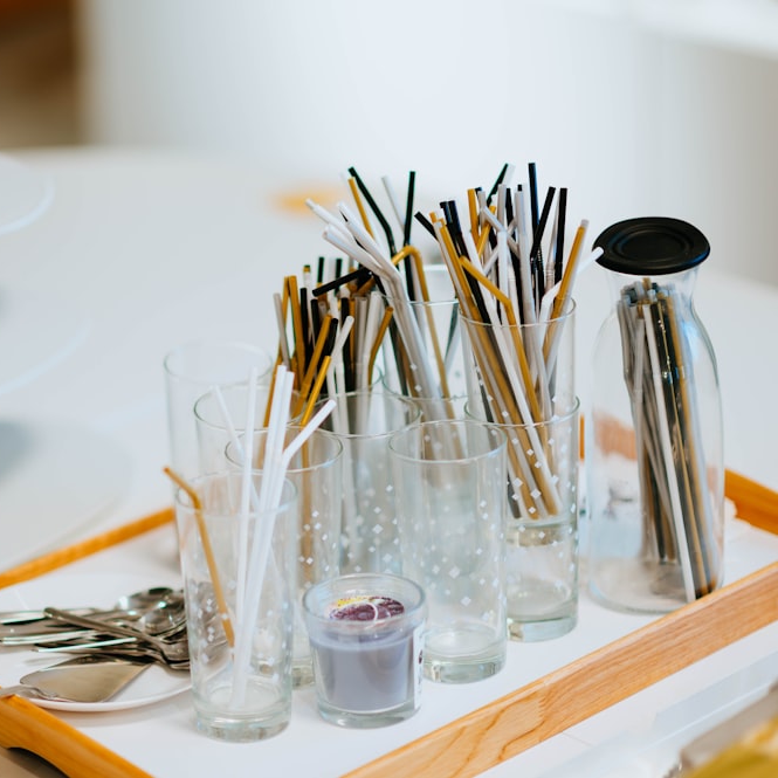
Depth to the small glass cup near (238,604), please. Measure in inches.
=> 47.4 inches
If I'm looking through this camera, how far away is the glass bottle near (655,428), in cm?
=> 130.1 centimetres
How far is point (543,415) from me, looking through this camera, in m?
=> 1.279 metres
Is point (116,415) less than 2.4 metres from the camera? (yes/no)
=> yes
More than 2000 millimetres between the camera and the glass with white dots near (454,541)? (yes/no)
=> no
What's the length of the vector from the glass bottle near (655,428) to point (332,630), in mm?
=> 239 millimetres
